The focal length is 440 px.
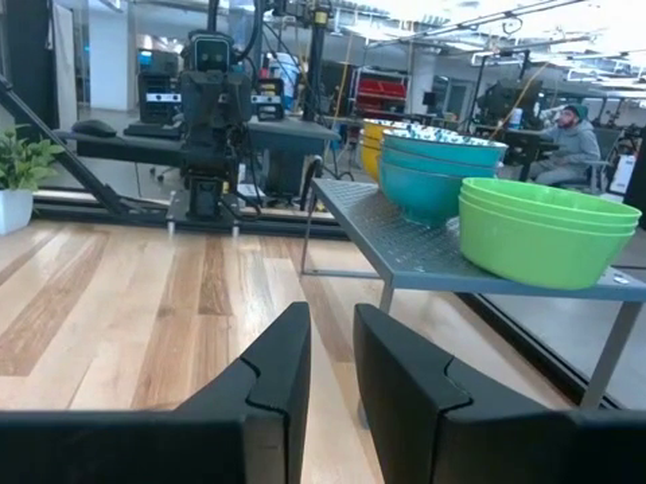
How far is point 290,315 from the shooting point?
0.317 ft

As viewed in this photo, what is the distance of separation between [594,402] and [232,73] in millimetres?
536

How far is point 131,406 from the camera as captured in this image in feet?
1.070

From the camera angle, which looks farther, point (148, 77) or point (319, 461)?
point (148, 77)

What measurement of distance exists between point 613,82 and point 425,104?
1764 mm

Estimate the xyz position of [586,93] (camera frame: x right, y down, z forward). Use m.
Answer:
(2.533, -1.438, 4.393)

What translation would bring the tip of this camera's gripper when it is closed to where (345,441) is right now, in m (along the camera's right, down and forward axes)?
(0.014, 0.133, 0.223)

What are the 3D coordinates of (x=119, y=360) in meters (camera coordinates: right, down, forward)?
(-0.183, 0.107, 0.376)

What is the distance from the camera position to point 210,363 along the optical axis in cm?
39.5

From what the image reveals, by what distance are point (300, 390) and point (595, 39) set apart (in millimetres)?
5173

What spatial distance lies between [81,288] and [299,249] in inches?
13.51

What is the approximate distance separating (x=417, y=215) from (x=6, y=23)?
417.6 centimetres

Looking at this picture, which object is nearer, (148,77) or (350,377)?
(350,377)

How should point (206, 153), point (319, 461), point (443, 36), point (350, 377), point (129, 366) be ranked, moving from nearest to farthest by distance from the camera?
point (319, 461), point (129, 366), point (350, 377), point (206, 153), point (443, 36)

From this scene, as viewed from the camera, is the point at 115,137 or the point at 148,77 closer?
the point at 148,77

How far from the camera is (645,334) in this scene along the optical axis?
2659 mm

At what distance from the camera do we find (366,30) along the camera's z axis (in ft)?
13.678

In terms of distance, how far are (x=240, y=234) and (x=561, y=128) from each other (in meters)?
4.176

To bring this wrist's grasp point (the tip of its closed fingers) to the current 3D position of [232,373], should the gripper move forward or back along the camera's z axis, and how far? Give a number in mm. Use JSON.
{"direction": "back", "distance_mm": 41}

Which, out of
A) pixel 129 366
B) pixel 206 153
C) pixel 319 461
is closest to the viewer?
pixel 319 461

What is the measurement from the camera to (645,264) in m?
4.091

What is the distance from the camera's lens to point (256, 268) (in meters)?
0.625

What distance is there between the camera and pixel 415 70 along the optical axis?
4.330 meters

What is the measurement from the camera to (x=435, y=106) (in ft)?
14.453

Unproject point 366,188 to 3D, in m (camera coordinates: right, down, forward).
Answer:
(0.055, -0.069, 0.572)

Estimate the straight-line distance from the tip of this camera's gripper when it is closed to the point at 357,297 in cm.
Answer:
47.7

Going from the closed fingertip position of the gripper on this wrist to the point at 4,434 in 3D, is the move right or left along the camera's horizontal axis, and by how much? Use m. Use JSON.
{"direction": "left", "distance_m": 0.028}
